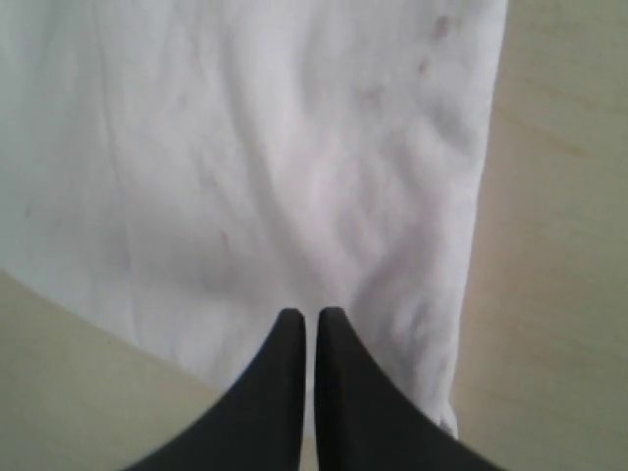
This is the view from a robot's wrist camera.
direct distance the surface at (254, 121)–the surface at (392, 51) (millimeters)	50
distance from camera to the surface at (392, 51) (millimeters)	131
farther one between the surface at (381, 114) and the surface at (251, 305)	surface at (251, 305)
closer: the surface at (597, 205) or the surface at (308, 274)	surface at (597, 205)
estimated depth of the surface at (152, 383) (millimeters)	217
